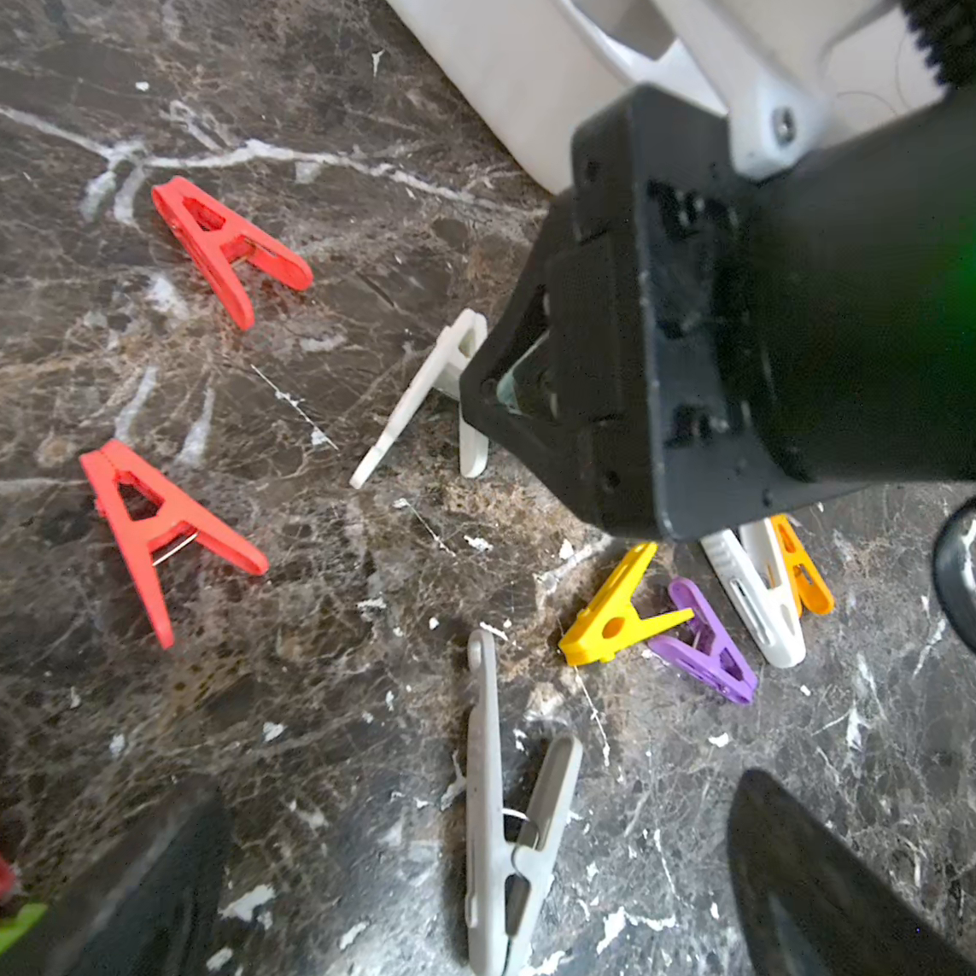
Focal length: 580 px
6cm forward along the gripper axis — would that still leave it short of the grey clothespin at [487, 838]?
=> no
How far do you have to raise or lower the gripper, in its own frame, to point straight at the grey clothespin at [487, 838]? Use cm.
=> Go 5.6cm down.
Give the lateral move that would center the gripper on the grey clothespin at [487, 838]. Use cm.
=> My estimate is 0.3cm to the right.
